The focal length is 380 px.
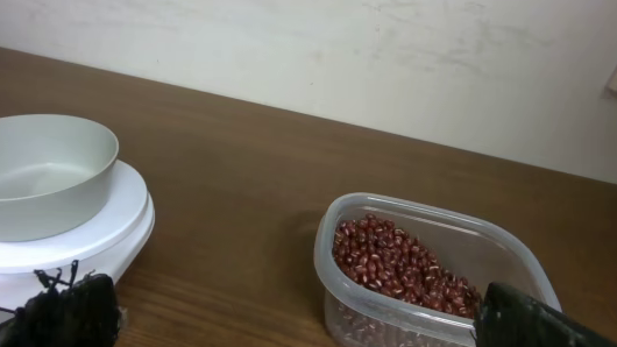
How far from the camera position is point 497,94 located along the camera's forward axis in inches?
22.50

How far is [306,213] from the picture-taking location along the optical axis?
0.402 m

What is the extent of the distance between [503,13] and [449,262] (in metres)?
0.382

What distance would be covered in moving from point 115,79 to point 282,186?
0.396m

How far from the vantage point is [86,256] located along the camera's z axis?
26.6 centimetres

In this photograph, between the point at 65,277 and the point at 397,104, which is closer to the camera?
the point at 65,277

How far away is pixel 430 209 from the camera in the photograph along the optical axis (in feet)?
1.051

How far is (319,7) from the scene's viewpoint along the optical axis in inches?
21.82

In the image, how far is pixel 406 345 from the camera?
0.837 ft

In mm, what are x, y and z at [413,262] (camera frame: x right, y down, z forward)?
(81, 68, 294)

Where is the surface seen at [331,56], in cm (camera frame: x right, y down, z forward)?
(3.6, -18.4, 58.8)

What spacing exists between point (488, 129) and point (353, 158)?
23.8cm

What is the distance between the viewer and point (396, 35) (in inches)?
21.88

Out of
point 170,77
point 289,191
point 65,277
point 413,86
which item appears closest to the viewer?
point 65,277

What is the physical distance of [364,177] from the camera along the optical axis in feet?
1.627

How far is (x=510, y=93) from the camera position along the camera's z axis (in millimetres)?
567

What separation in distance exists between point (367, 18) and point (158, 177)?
1.215ft

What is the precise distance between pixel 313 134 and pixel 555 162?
39.2 centimetres

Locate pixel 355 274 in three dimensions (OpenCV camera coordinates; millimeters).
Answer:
(32, 68, 261)

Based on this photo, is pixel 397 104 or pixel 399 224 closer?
pixel 399 224

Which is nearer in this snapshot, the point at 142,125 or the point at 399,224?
the point at 399,224

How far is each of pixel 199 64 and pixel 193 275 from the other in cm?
42.6

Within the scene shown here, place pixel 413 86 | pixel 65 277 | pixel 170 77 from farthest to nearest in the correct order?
1. pixel 170 77
2. pixel 413 86
3. pixel 65 277
